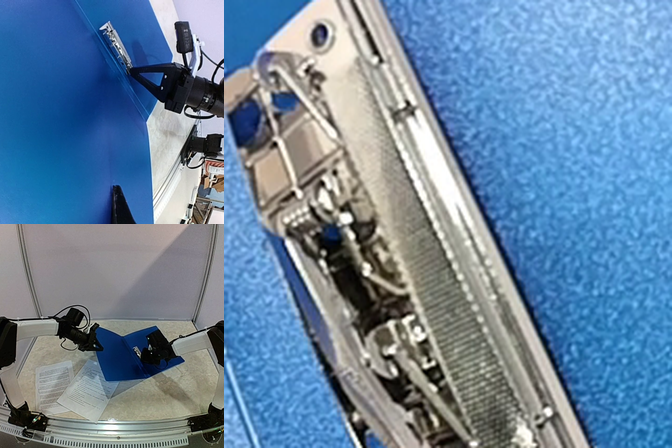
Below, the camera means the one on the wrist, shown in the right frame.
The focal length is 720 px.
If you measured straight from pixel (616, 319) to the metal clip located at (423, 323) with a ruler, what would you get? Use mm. 27 mm
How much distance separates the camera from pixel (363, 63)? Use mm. 101 mm
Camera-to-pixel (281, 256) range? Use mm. 111 mm
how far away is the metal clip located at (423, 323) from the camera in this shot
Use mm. 100 mm
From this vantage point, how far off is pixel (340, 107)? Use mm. 103 mm
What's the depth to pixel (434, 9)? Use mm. 101 mm
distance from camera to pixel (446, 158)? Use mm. 98 mm
